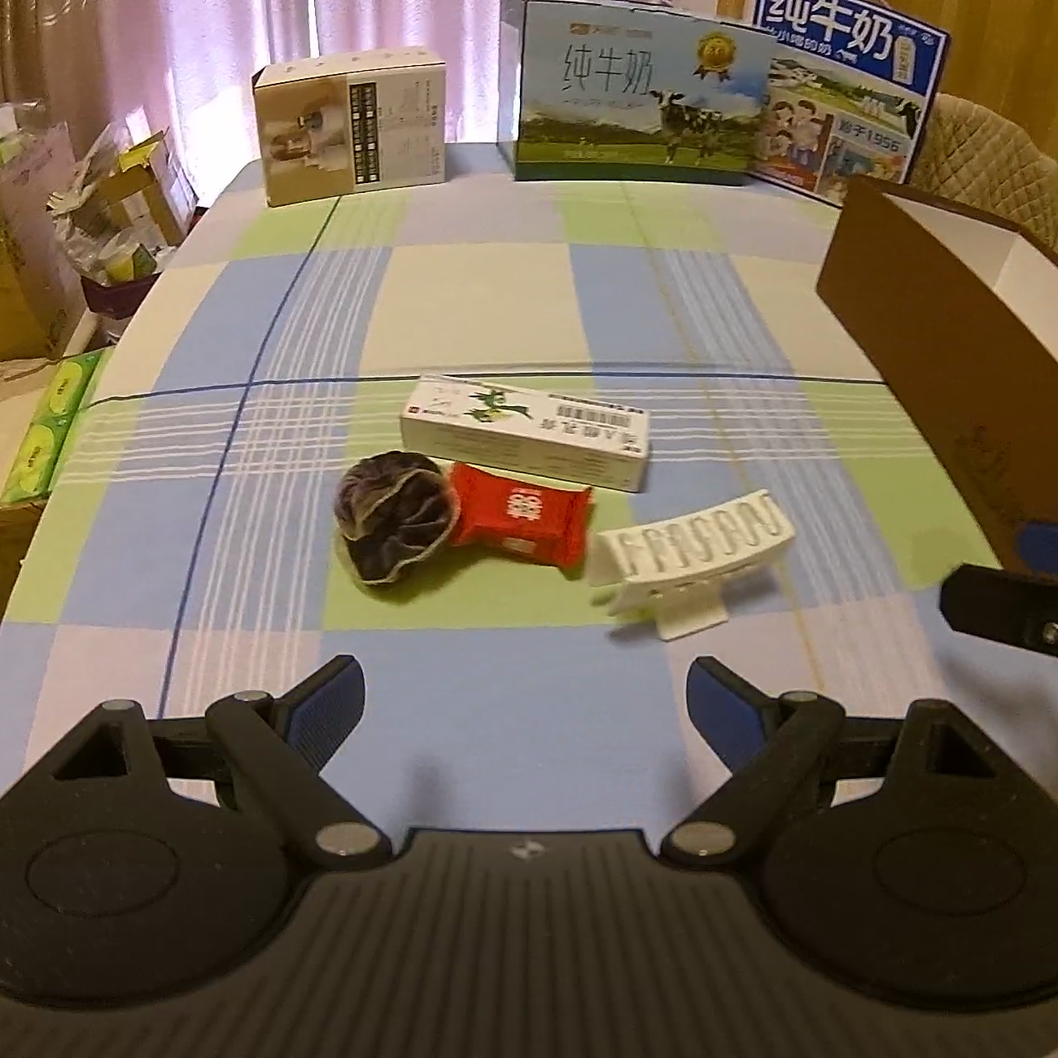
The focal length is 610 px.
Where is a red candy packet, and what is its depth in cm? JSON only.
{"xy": [536, 523], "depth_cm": 26.5}
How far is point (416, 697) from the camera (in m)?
0.235
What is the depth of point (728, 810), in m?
0.064
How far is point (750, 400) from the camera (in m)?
0.363
